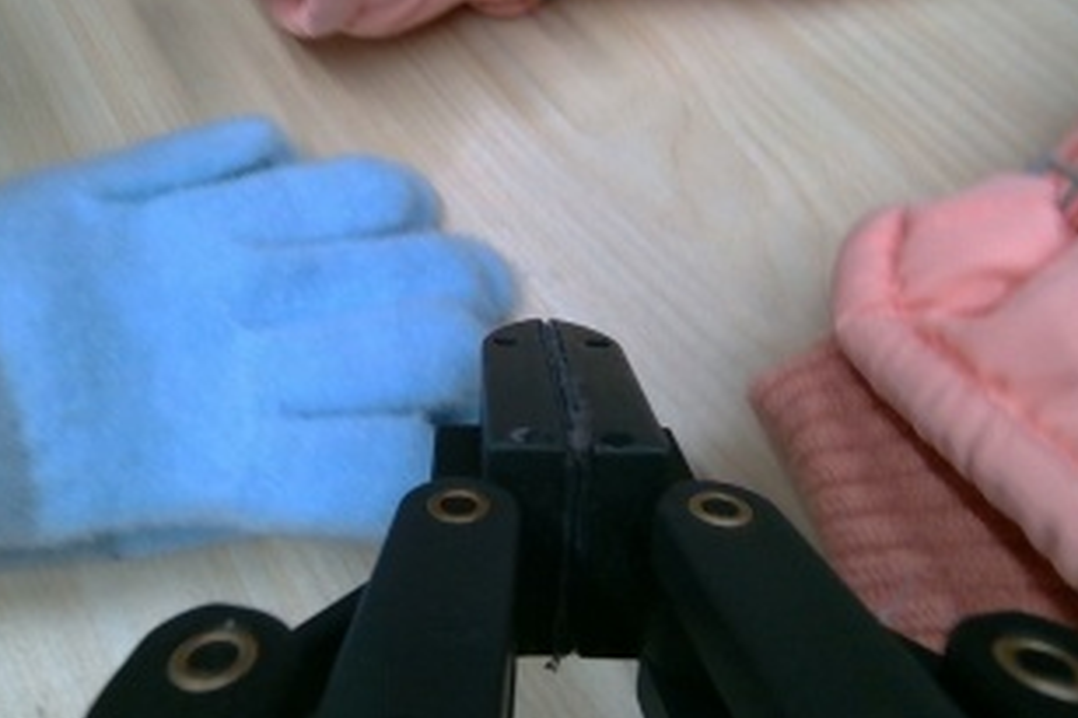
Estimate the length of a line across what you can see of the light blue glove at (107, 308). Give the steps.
Physical span ≈ 6.1 cm
Edges: (93, 163), (131, 550)
Span in the image = √((131 − 93)² + (550 − 163)²) = 389 px
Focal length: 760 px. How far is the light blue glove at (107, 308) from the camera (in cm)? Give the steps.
Depth = focal length × physical span ÷ span in the image = 760 × 6.1 ÷ 389 = 11.9 cm
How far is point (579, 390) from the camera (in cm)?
8.4
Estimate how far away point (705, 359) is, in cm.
14.0
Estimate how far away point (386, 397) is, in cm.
9.5
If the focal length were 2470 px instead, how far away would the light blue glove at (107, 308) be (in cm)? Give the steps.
Depth = focal length × physical span ÷ span in the image = 2470 × 6.1 ÷ 389 = 38.7 cm
